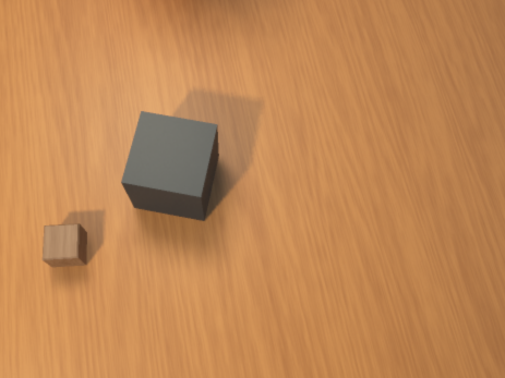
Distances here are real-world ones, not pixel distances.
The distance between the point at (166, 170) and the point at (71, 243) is 2.4 inches.
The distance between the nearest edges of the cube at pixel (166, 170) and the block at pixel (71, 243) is 1.1 inches.
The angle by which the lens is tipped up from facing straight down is 20°.
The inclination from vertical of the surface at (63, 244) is 90°.
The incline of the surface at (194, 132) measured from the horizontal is 0°.
